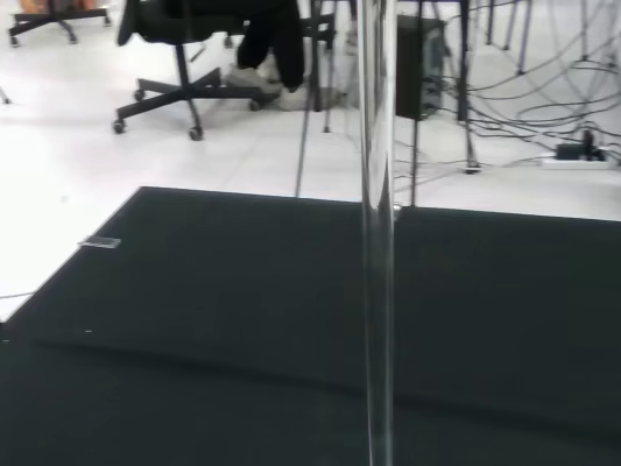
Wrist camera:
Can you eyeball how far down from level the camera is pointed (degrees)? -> 31 degrees
